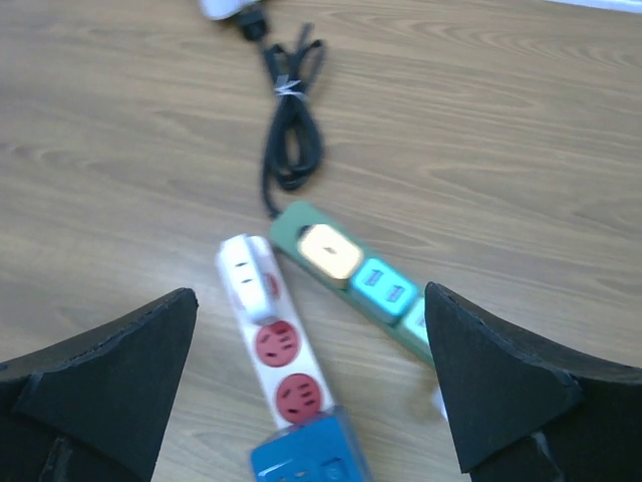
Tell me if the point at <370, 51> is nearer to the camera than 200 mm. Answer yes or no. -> No
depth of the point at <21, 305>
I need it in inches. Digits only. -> 14.5
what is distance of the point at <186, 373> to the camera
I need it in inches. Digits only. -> 13.4
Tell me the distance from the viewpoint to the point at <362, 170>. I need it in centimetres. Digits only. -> 38.5
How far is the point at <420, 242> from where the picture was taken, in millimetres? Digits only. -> 360
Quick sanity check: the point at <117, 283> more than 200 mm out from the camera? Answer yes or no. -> Yes
